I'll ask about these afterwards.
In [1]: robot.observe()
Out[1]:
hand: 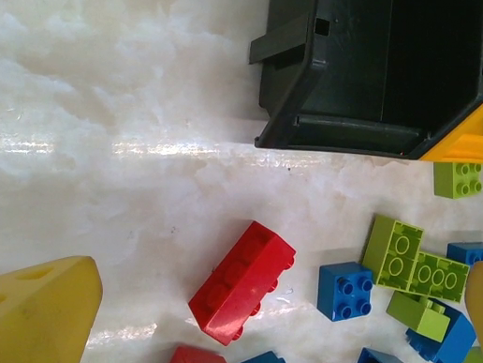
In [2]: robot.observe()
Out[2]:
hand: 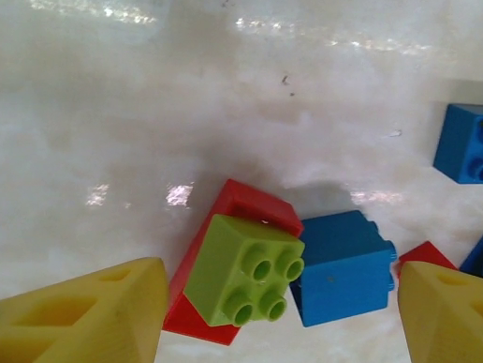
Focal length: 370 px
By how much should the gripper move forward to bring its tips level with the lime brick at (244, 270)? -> Approx. 2.3 cm
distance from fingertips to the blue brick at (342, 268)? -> Approx. 6.3 cm
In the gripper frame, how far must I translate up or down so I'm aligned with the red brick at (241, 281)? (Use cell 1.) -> Down: 8.5 cm
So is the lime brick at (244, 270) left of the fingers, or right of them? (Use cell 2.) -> Left
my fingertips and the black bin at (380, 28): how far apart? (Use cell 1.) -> Approx. 22.5 cm
